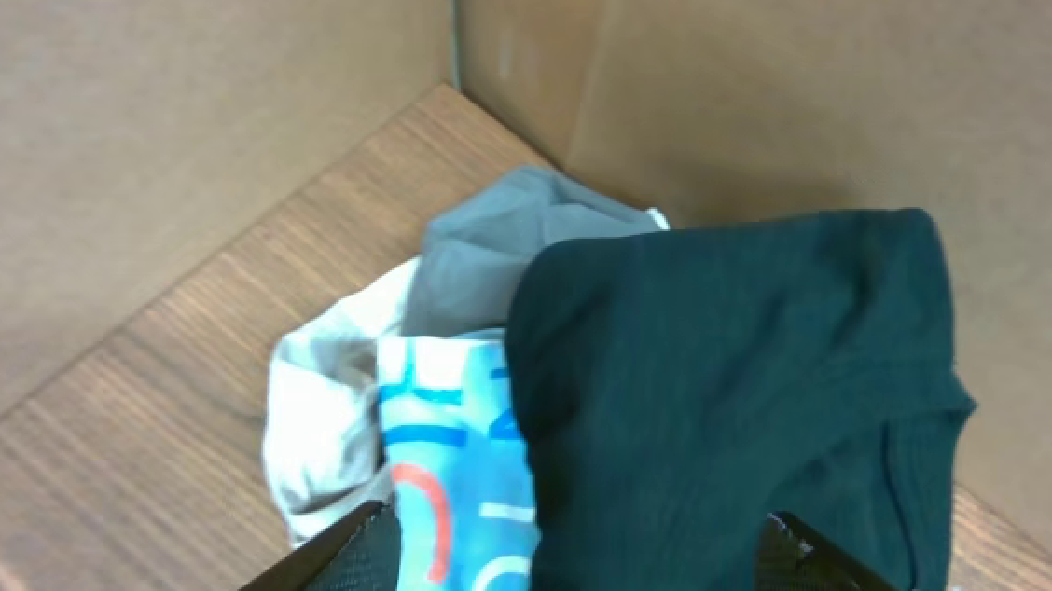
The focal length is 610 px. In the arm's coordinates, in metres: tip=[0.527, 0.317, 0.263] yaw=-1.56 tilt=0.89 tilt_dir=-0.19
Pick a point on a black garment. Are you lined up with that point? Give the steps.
Black garment: at (739, 392)
Where the gripper would land if lowered vertically: (487, 562)
Gap right in the image ≈ 0.080 m
Gap up in the image ≈ 0.055 m
Image right, in the arm's axes = (cos(yaw), sin(yaw)) = (cos(-1.56), sin(-1.56)) = (0.011, -1.000)
Image up, in the arm's axes = (-sin(yaw), cos(yaw)) = (1.000, 0.011)
Move = gap right · image right + gap up · image up = 0.080 · (0.011, -1.000) + 0.055 · (1.000, 0.011) = (0.056, -0.079) m
New position = tip + move = (0.527, 0.317) + (0.056, -0.079) = (0.583, 0.238) m
Distance to move = √(0.056² + (-0.079)²) = 0.097 m
Lined up (within 0.02 m)? 0.097 ≥ 0.02, so no
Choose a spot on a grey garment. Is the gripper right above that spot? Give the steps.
Grey garment: at (536, 209)
Where the gripper would land if lowered vertically: (487, 562)
Gap right in the image ≈ 0.019 m
Gap up in the image ≈ 0.190 m
Image right, in the arm's axes = (cos(yaw), sin(yaw)) = (cos(-1.56), sin(-1.56)) = (0.011, -1.000)
Image up, in the arm's axes = (-sin(yaw), cos(yaw)) = (1.000, 0.011)
Move = gap right · image right + gap up · image up = 0.019 · (0.011, -1.000) + 0.190 · (1.000, 0.011) = (0.190, -0.017) m
New position = tip + move = (0.527, 0.317) + (0.190, -0.017) = (0.717, 0.300) m
Distance to move = √(0.190² + (-0.017)²) = 0.191 m
Lined up (within 0.02 m)? 0.191 ≥ 0.02, so no
